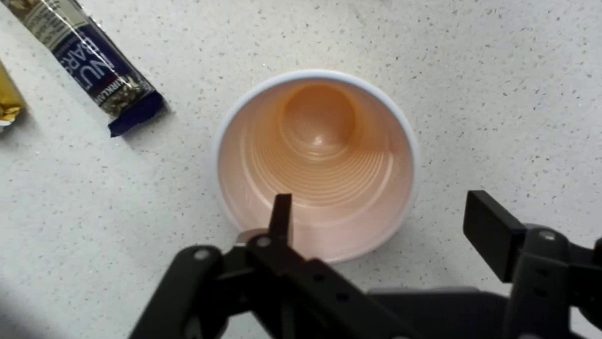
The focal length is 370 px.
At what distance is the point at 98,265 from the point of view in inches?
13.03

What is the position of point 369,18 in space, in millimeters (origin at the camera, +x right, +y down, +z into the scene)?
(46, -102, 247)

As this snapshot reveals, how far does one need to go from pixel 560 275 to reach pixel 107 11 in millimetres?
293

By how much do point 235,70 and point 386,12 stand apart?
0.368 ft

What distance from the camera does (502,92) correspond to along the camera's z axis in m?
0.26

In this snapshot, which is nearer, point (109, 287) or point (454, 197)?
point (454, 197)

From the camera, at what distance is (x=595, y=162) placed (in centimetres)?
26.8

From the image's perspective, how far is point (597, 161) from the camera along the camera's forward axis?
0.879ft

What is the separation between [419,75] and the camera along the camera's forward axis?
10.11 inches

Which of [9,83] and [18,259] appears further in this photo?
[18,259]

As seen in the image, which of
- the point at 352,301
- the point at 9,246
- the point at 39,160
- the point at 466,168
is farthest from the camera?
the point at 9,246

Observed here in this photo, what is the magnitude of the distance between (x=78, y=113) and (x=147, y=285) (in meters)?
0.16

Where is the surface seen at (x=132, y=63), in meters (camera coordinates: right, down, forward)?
(-0.121, -0.077, 0.268)

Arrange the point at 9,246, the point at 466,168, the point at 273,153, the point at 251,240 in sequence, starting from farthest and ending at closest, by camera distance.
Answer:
the point at 9,246, the point at 466,168, the point at 273,153, the point at 251,240

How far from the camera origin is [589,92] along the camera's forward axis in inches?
9.92

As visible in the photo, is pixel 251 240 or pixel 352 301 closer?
pixel 352 301

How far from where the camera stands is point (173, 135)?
285mm

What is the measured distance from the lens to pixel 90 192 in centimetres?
30.6

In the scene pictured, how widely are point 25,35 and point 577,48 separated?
385 millimetres

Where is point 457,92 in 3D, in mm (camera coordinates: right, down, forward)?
(112, -55, 259)

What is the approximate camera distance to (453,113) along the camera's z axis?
264mm

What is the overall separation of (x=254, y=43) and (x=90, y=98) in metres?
0.13

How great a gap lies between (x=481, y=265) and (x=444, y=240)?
0.133 feet
